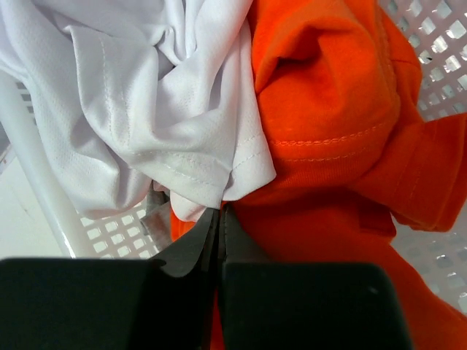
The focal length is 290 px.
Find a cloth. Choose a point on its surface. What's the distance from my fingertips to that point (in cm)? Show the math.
Where the fingertips would meet: at (221, 211), depth: about 14.9 cm
Cloth: at (139, 84), depth: about 12.6 cm
Forward = object depth - fingertip depth = 12.6 - 14.9 = -2.3 cm
Right of the fingertips: about -3.6 cm
Down from the fingertips: about -5.9 cm
Straight-line distance = sqrt(forward^2 + right^2 + down^2) = sqrt((-2.3)^2 + (-3.6)^2 + (-5.9)^2) = 7.3 cm
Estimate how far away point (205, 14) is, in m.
0.12
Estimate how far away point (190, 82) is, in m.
0.12
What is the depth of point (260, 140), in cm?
11.8
